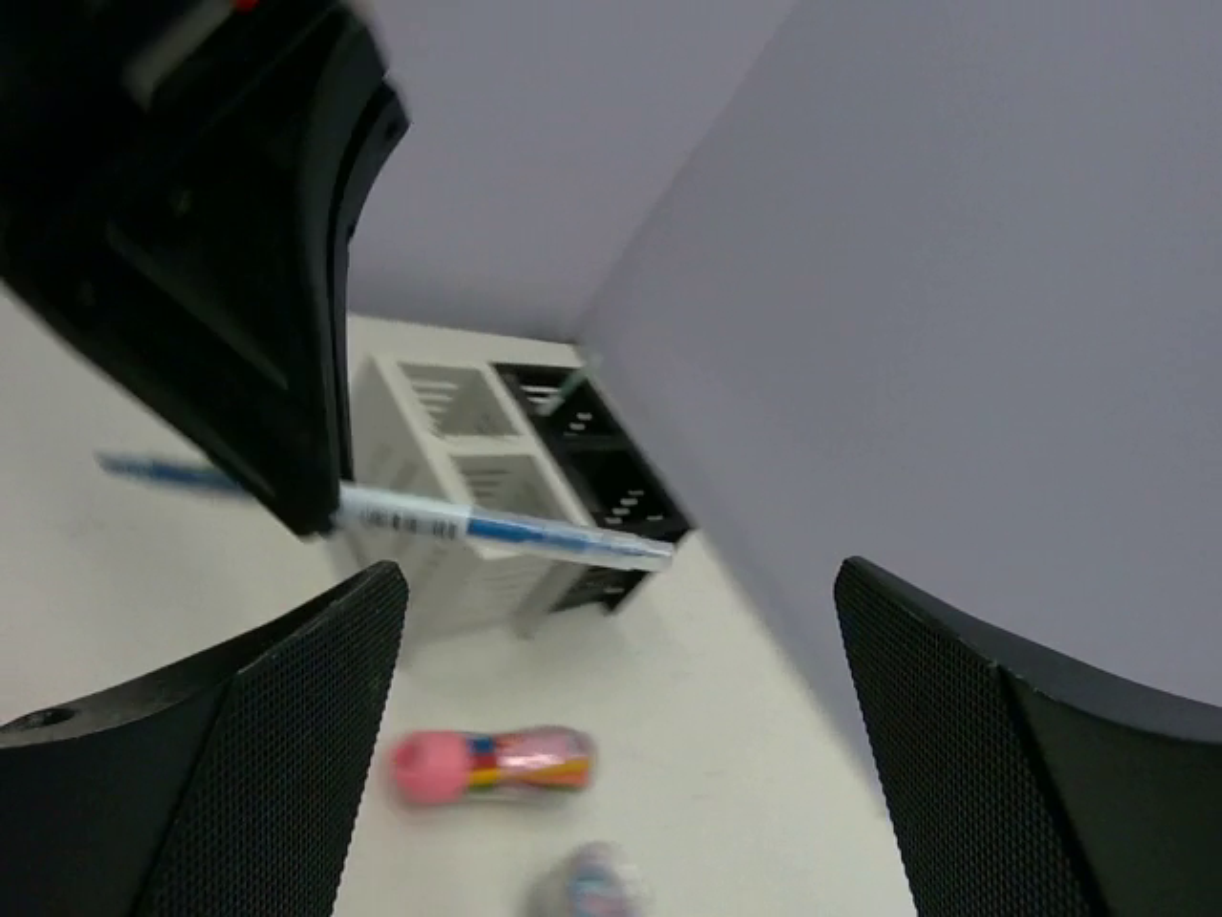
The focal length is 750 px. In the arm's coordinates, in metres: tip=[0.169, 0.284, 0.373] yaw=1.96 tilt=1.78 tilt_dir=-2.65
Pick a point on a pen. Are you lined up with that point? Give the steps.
Pen: at (375, 507)
Spot straight below the gripper: below the image
Gap right in the image ≈ -0.048 m
Gap up in the image ≈ 0.041 m
Image right, in the arm's axes = (cos(yaw), sin(yaw)) = (cos(1.96), sin(1.96)) = (-0.379, 0.925)
Image up, in the arm's axes = (-sin(yaw), cos(yaw)) = (-0.925, -0.379)
Move = gap right × image right + gap up × image up = -0.048 × (-0.379, 0.925) + 0.041 × (-0.925, -0.379) = (-0.020, -0.060) m
New position = tip + move = (0.169, 0.284) + (-0.020, -0.060) = (0.149, 0.224) m
Length of the move = √((-0.020)² + (-0.060)²) = 0.063 m
Lined up (within 0.02 m)? 0.063 ≥ 0.02, so no
